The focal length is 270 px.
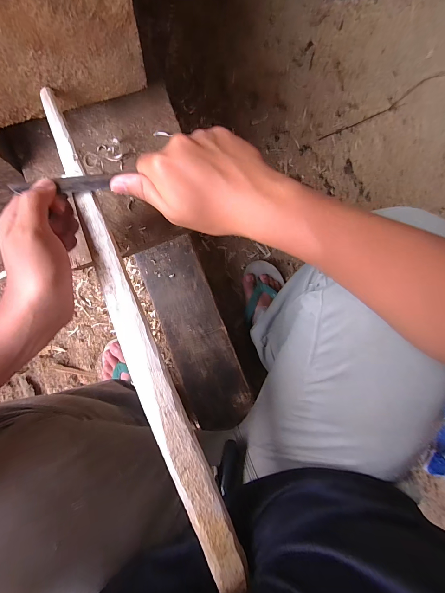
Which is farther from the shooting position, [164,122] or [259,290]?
[259,290]

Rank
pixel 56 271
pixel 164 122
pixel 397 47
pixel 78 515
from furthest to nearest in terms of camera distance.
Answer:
1. pixel 397 47
2. pixel 164 122
3. pixel 78 515
4. pixel 56 271

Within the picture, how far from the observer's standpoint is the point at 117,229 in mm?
325

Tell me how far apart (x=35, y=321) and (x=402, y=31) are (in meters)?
1.12

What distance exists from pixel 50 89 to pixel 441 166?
96.7cm

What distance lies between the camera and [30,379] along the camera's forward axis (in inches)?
24.28

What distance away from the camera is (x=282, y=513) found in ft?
1.01

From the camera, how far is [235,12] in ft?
2.02

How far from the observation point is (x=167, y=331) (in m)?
0.54

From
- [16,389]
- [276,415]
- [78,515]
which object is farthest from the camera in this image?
[16,389]

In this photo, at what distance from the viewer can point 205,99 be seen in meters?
0.59

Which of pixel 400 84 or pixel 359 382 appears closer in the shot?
pixel 359 382

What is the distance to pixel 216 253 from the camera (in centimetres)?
64.3

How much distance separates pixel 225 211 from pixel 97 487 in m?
0.29

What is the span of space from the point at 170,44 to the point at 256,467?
2.753 ft

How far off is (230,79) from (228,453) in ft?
2.52

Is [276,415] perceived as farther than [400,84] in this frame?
No

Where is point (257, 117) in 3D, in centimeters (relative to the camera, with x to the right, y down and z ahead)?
(8.3, -44.4, 63.2)

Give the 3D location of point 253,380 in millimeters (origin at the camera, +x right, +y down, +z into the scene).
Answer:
(66, 183, 662)

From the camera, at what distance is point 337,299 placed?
29.9cm

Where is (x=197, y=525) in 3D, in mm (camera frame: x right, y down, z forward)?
(-25, 202, 273)

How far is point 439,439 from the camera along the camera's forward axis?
783 millimetres

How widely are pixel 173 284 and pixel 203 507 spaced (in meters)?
0.35
